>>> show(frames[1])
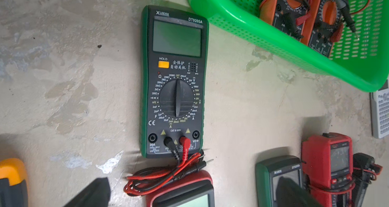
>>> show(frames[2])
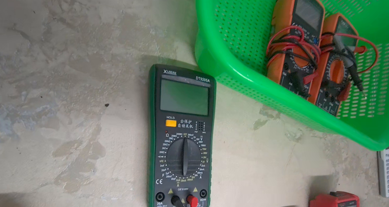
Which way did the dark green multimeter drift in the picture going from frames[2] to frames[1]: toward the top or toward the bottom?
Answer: Toward the top.
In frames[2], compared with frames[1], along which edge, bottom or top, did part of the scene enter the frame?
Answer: Top.
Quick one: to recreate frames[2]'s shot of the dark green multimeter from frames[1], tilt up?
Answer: Yes.
